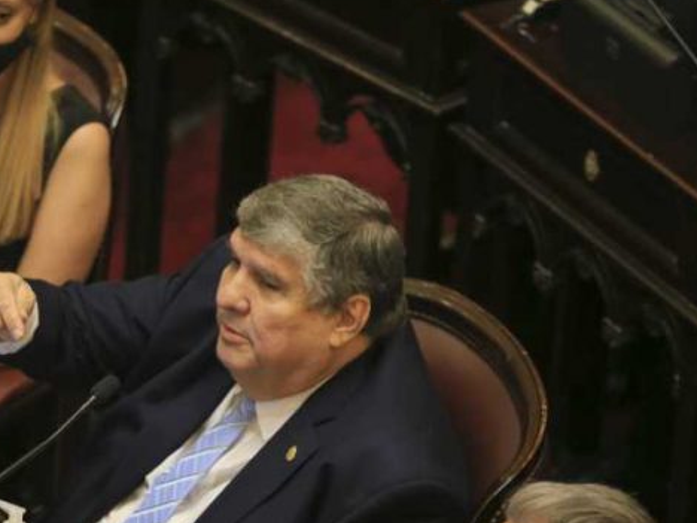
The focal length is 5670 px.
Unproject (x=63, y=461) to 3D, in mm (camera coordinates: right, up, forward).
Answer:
(-484, -339, 9622)

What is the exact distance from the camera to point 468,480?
750 cm

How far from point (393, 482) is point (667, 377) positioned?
274 centimetres

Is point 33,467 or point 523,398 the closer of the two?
point 523,398

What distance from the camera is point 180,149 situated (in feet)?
41.1

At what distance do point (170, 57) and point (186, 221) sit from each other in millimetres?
1516

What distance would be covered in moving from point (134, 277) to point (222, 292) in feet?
10.9

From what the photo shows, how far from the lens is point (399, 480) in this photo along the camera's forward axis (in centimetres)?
720

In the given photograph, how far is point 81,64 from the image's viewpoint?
9054 millimetres

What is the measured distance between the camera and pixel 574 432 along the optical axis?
1038 centimetres

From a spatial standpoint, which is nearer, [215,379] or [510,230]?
[215,379]

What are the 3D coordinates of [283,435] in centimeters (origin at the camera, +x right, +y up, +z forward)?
(-9, -23, 748)

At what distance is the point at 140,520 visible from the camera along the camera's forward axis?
7762 millimetres

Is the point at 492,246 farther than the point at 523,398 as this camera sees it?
Yes

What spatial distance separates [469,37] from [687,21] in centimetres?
118

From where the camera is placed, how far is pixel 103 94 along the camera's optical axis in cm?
893

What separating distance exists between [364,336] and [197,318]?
52 centimetres

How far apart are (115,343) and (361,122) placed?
486 centimetres

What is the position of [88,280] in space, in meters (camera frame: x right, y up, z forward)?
(-0.40, -0.03, 8.78)

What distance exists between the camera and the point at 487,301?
9.89m

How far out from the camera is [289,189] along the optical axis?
24.6 feet
